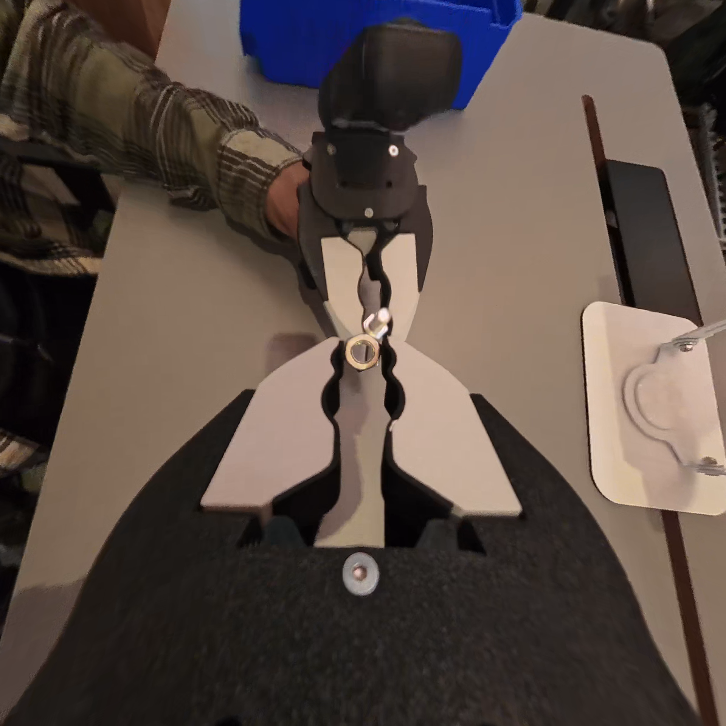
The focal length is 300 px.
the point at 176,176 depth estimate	278 mm.
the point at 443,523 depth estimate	60 mm.
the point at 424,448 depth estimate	76 mm.
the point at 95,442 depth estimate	259 mm.
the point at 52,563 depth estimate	236 mm.
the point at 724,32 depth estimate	1535 mm.
